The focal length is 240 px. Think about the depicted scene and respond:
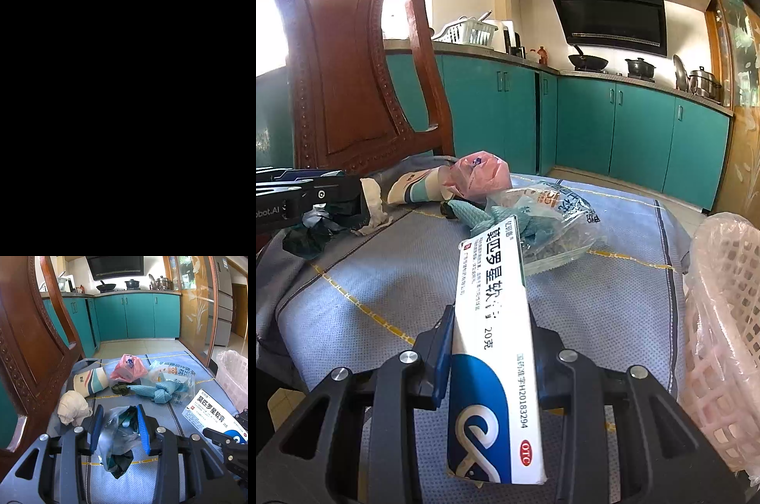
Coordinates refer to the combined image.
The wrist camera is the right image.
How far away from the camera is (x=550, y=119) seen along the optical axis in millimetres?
1380

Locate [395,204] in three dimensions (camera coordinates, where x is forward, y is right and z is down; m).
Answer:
(0.310, -0.159, -0.068)

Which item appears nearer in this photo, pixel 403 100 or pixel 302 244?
pixel 302 244

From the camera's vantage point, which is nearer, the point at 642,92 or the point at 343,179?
the point at 343,179

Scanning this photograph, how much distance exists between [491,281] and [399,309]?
0.099 meters

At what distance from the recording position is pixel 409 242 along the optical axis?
0.807ft

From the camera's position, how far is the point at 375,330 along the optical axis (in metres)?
0.148

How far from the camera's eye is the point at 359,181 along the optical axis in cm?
13.8

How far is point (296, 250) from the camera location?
12.4 cm

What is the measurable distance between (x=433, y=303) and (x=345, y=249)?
15.3 centimetres

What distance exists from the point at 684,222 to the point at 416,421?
1.558 meters

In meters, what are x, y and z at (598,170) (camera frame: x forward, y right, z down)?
(1.559, 0.662, -0.582)

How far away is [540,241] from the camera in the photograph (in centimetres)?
19.0

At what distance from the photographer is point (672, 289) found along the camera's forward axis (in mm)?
162

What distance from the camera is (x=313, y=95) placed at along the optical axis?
171 mm

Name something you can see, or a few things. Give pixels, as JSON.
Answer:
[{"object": "white lattice basket", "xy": [745, 330]}]

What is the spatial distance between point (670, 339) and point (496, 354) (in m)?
0.126
